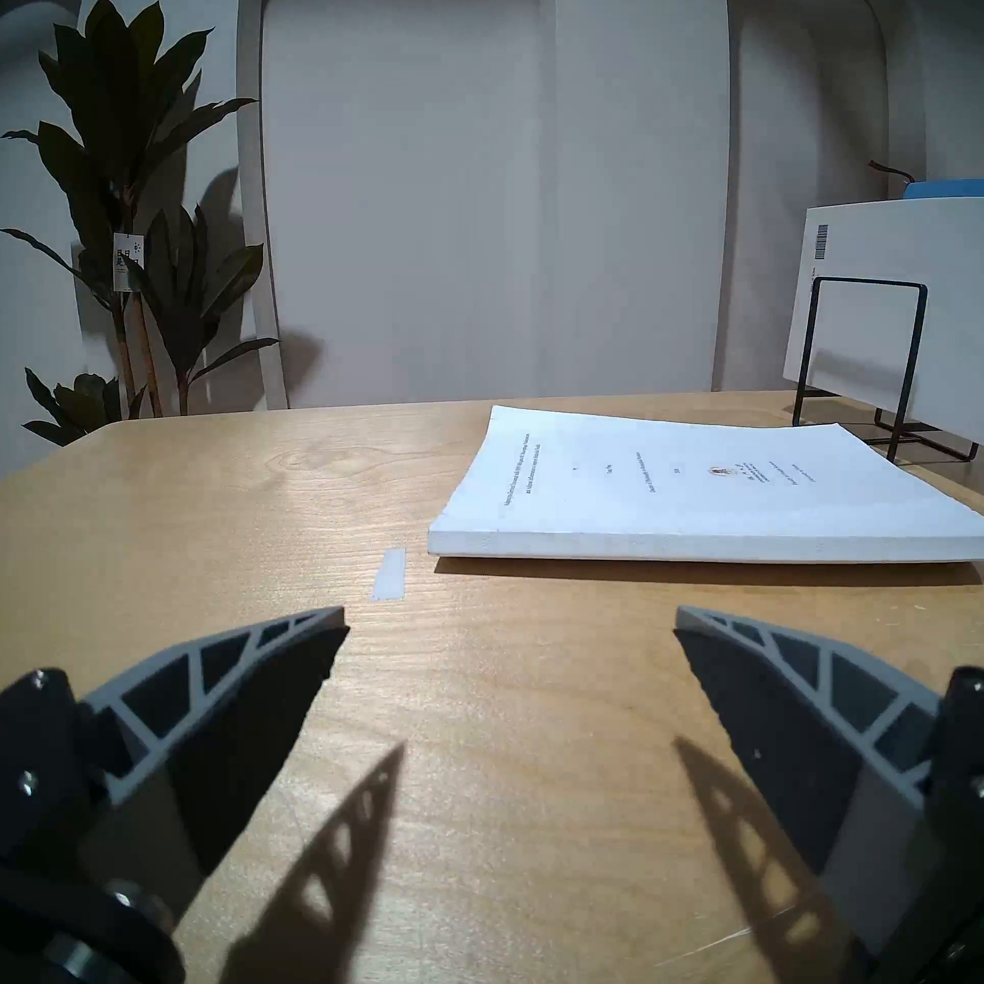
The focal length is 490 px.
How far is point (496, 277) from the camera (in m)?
1.46
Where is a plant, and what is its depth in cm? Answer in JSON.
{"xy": [83, 405], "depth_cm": 93.1}
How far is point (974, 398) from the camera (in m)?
0.30
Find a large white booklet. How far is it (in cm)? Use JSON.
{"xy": [555, 486], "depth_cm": 29.6}
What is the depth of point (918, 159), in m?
1.37
